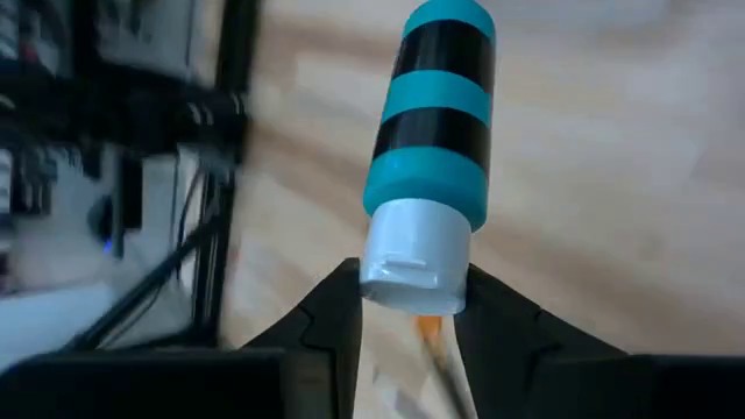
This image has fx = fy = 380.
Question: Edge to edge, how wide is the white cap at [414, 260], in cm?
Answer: I'd put it at 2.5 cm.

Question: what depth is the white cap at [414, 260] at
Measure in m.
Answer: Around 0.084 m.

